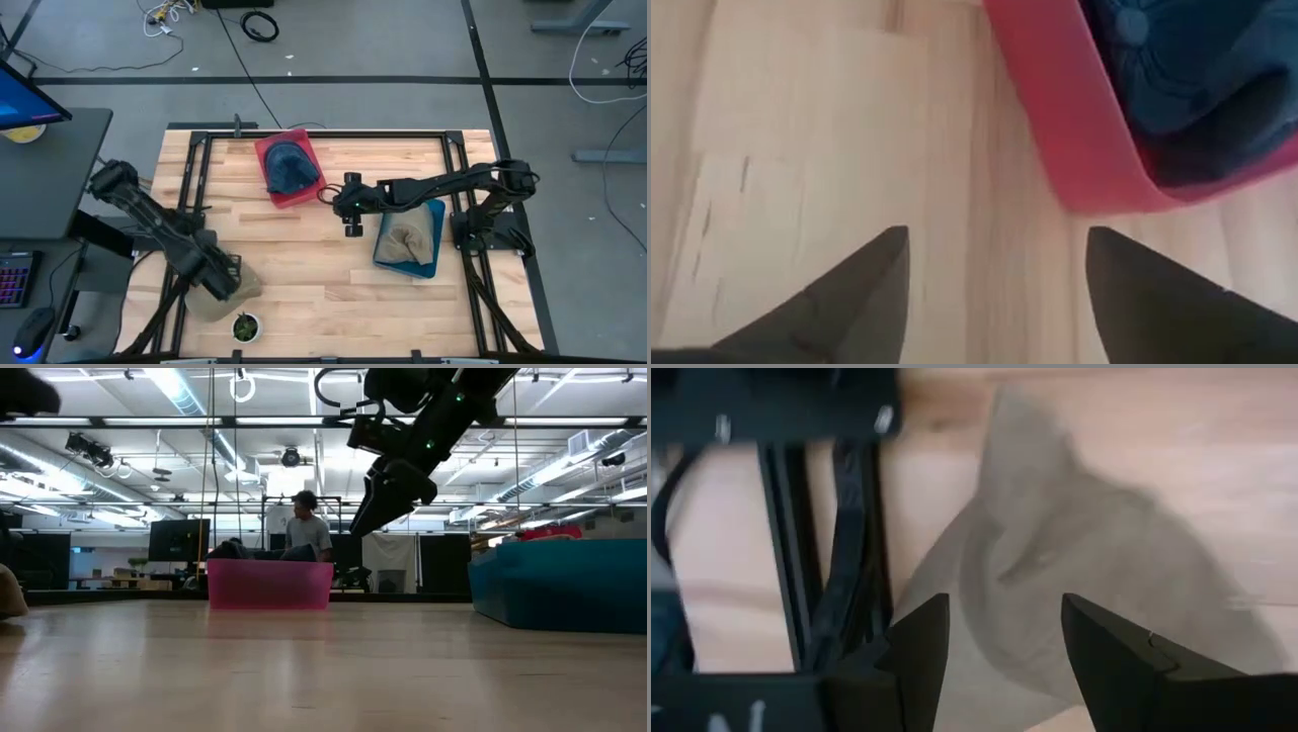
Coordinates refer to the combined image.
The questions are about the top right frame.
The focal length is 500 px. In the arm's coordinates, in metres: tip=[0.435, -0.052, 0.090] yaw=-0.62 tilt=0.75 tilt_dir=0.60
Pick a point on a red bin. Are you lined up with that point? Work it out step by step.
Red bin: at (1044, 82)
Spot straight below the gripper: (904, 288)
Error right in the picture ≈ 0.051 m
Error up in the picture ≈ 0.085 m
Picture right, in the arm's axes = (cos(yaw), sin(yaw)) = (cos(-0.62), sin(-0.62)) = (0.814, -0.581)
Picture up, in the arm's axes = (-sin(yaw), cos(yaw)) = (0.581, 0.814)
Move = error right * picture right + error up * picture up = 0.051 * (0.814, -0.581) + 0.085 * (0.581, 0.814) = (0.091, 0.040) m
Goal = tip + move = (0.435, -0.052) + (0.091, 0.040) = (0.526, -0.012) m
Distance to move = sqrt(0.091^2 + 0.040^2) = 0.099 m
Lined up (within 0.02 m)? 0.099 >= 0.02, so no
